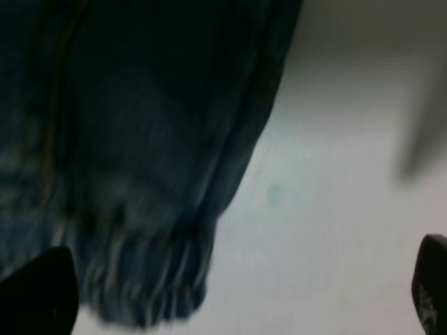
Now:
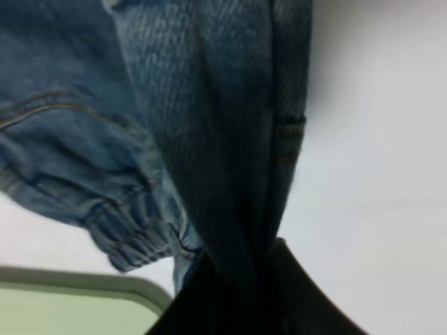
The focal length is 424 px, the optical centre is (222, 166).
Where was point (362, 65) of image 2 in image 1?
out of view
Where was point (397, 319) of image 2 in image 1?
out of view
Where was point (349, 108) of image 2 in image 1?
out of view
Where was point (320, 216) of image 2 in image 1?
out of view
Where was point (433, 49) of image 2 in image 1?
out of view
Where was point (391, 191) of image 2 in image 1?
out of view
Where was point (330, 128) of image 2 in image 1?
out of view
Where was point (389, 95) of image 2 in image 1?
out of view
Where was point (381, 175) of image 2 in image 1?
out of view
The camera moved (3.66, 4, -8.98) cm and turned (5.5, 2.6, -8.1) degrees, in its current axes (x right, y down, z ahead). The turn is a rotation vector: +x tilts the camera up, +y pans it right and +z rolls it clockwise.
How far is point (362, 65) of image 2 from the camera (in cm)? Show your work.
Same point in image 1: out of view, so can't triangulate
Depth ~ 20.7 cm
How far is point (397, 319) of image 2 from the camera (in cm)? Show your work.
Same point in image 1: out of view, so can't triangulate
Depth ~ 27.8 cm
